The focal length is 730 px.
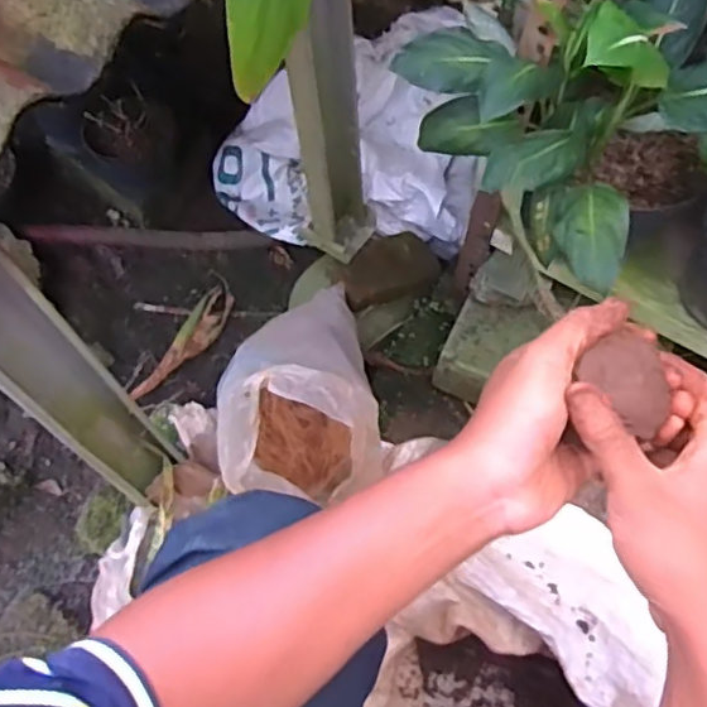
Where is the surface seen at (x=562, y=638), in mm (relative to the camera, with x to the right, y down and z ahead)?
(195, 266, 681)

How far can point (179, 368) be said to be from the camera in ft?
3.490

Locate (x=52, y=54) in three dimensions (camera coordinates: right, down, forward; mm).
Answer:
(-166, -164, 399)

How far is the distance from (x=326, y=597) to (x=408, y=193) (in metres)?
0.801

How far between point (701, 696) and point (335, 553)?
0.183 m

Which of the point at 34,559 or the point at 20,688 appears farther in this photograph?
the point at 34,559

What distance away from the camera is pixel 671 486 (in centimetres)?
35.8

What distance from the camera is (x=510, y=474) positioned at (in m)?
0.373

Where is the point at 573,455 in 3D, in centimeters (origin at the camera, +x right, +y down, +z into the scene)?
(12.5, 5.8, 41.4)

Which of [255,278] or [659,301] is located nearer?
[659,301]

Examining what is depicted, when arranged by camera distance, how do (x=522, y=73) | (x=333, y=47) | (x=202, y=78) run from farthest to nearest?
1. (x=202, y=78)
2. (x=333, y=47)
3. (x=522, y=73)

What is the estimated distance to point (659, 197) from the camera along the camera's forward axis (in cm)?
82.3

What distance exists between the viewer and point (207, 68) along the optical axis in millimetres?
1156

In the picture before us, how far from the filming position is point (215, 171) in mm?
1251

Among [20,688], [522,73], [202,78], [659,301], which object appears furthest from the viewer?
[202,78]

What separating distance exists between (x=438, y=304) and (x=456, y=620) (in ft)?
1.625

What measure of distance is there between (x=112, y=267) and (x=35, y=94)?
34.78 inches

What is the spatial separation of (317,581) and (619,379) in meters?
0.187

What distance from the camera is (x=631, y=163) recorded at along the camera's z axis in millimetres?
808

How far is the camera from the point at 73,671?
1.190 feet

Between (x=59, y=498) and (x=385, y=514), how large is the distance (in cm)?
74.7

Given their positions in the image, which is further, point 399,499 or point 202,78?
point 202,78

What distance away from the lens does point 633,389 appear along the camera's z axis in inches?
14.77
